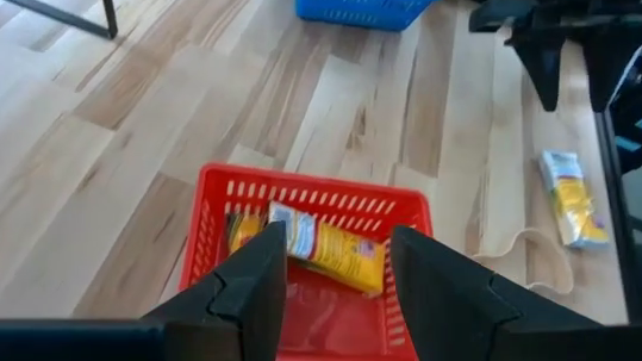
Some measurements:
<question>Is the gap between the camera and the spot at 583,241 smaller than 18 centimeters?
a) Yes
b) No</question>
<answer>b) No</answer>
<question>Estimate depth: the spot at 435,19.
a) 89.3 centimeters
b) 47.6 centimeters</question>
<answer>b) 47.6 centimeters</answer>
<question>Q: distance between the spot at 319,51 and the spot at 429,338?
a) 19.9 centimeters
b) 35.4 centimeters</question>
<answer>b) 35.4 centimeters</answer>
